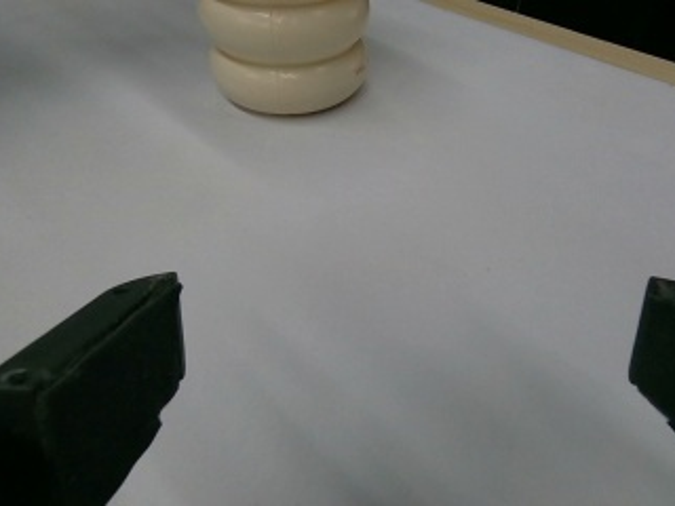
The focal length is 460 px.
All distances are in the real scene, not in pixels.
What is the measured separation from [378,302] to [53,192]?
183 mm

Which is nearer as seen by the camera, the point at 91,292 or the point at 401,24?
the point at 91,292

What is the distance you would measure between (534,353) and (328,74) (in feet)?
0.63

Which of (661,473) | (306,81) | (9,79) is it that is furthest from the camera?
(9,79)

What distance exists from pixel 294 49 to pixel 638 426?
9.36 inches

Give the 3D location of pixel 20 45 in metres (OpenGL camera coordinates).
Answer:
(-0.248, 0.163, -0.370)

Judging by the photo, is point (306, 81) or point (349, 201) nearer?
point (349, 201)

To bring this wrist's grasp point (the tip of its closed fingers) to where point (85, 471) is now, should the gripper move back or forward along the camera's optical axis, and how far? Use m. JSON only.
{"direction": "back", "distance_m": 0.047}

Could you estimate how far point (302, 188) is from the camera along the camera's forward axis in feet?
0.80

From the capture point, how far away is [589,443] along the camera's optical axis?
15.0 cm

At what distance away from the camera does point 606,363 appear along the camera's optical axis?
0.557 feet

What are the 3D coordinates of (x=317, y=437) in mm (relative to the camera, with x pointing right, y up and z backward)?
(-7, -63, -157)

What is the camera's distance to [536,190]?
24.0 cm

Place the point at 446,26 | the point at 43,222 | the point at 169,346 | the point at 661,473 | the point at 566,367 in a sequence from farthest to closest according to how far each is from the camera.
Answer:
the point at 446,26
the point at 43,222
the point at 566,367
the point at 661,473
the point at 169,346

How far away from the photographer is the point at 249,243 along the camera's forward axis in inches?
8.65

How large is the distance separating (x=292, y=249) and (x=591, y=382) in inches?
5.34

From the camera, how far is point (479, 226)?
8.78 inches

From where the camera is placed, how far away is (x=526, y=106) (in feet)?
0.98

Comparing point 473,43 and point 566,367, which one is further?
point 473,43

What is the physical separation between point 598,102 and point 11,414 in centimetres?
34.9

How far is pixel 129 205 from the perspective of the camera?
24.0cm

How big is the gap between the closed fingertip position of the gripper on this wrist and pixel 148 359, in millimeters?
58

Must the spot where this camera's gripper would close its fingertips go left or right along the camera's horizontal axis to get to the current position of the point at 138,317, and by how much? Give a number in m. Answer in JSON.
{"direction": "left", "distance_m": 0.047}

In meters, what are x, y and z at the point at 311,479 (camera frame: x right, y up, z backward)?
(-0.008, -0.073, -0.148)

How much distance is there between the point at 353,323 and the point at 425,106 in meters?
0.18

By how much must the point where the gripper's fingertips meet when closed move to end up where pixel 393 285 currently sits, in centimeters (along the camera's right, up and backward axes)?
(1.0, -0.8, -8.8)

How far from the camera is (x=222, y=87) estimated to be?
289 millimetres
